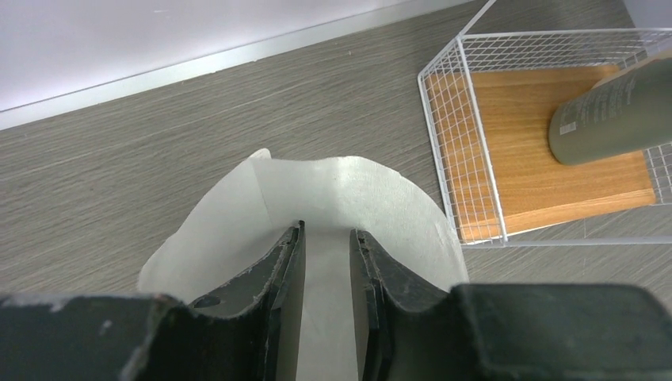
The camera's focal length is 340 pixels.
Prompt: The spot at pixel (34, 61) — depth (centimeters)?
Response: 26.5 cm

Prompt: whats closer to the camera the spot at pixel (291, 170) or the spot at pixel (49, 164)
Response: The spot at pixel (291, 170)

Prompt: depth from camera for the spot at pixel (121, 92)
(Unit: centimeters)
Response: 31.7 cm

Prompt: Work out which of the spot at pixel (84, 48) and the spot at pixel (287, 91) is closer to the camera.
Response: The spot at pixel (84, 48)

